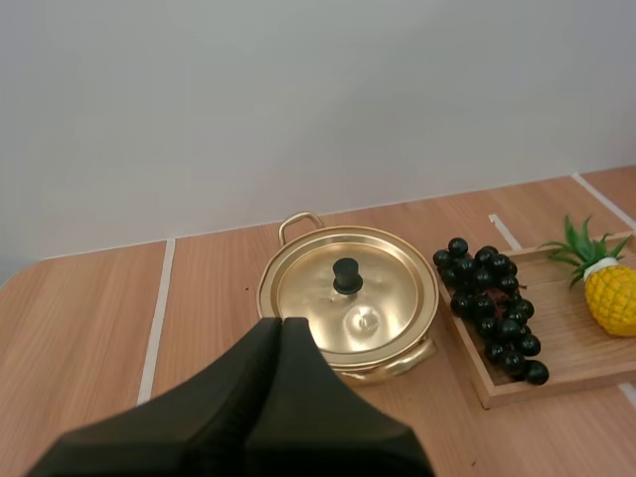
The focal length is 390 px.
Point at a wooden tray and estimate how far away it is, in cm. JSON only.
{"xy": [583, 358], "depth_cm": 36.3}
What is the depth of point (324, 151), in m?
0.494
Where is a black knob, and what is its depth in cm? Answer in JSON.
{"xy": [348, 283], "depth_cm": 35.2}
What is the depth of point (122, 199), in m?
0.494
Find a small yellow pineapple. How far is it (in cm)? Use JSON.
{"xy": [610, 282], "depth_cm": 36.3}
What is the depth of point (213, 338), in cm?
42.3
